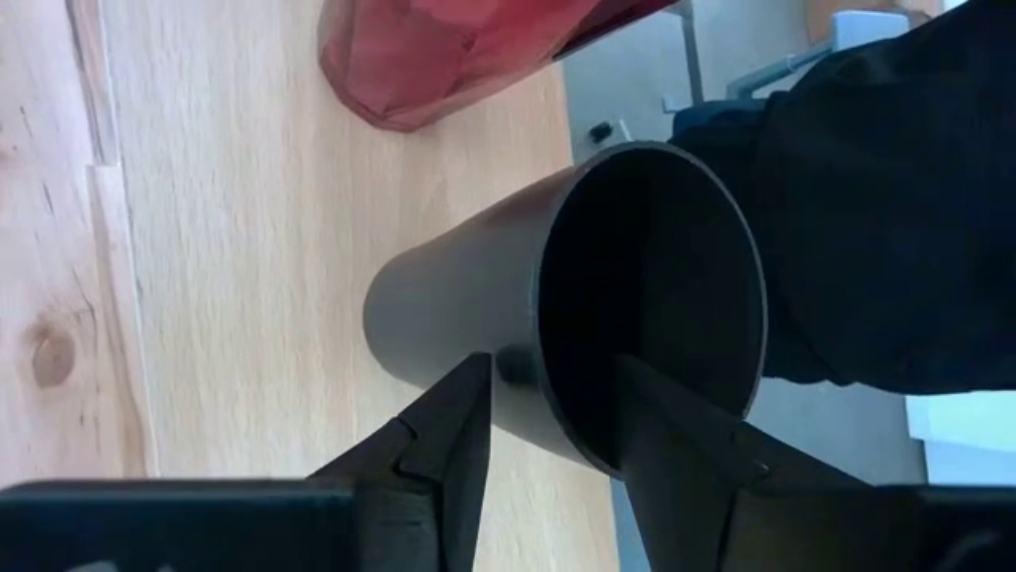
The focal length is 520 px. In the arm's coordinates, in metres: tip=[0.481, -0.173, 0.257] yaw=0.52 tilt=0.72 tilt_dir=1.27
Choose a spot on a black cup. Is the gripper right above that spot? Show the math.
Black cup: at (475, 310)
Going straight down, the gripper lands at: (398, 368)
Offset right in the picture ≈ -0.014 m (measured in the arm's xy plane; from this camera angle, the point appears right of the landing spot)
Offset up in the picture ≈ 0.015 m
Picture right, in the arm's axes = (cos(yaw), sin(yaw)) = (cos(0.52), sin(0.52)) = (0.868, 0.497)
Picture up, in the arm's axes = (-sin(yaw), cos(yaw)) = (-0.497, 0.868)
Move = offset right * picture right + offset up * picture up = -0.014 * (0.868, 0.497) + 0.015 * (-0.497, 0.868) = (-0.020, 0.006) m
Target = tip + move = (0.481, -0.173) + (-0.020, 0.006) = (0.461, -0.167) m
Distance to move = sqrt((-0.020)^2 + 0.006^2) = 0.021 m
Lined up (within 0.02 m)? 0.021 >= 0.02, so no
